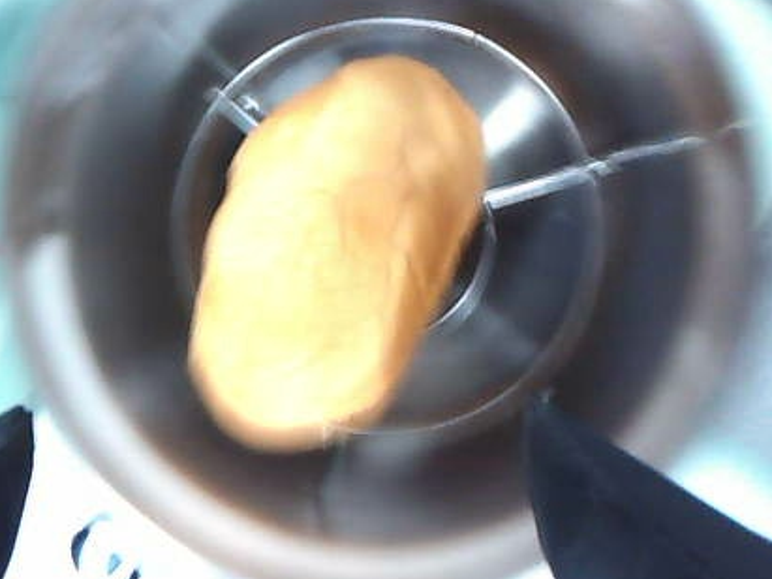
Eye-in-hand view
Q1. fingers to the potato how far
(in metres)
A1. 0.055 meters

